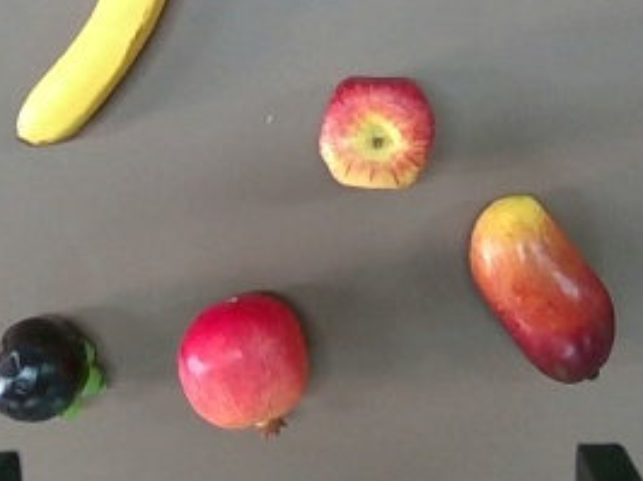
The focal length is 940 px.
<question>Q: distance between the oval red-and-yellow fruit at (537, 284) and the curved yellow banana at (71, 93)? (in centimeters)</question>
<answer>About 29.1 cm</answer>
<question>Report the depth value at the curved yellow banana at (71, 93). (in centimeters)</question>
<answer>About 54.2 cm</answer>
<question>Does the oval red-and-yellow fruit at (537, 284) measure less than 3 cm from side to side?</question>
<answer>No</answer>
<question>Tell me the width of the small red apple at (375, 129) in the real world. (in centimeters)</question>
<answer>About 6.3 cm</answer>
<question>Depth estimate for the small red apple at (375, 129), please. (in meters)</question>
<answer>About 0.517 m</answer>
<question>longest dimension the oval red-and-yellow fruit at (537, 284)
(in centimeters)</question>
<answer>About 11.6 cm</answer>
